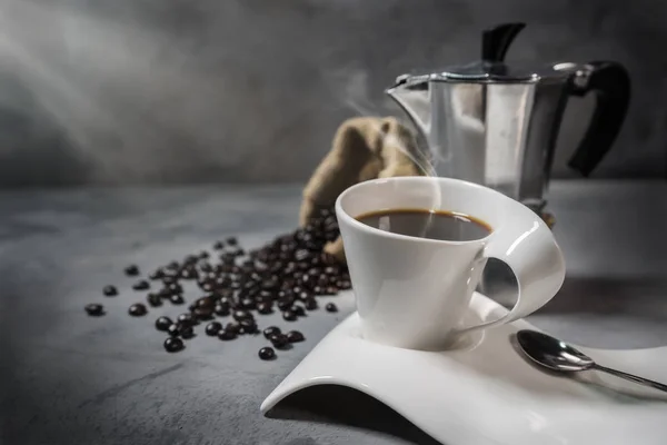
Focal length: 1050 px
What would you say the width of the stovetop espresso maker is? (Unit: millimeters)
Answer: 141
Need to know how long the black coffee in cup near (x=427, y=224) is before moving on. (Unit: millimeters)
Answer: 78
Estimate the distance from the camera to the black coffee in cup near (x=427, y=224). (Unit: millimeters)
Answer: 607
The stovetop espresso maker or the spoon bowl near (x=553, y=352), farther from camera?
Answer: stovetop espresso maker
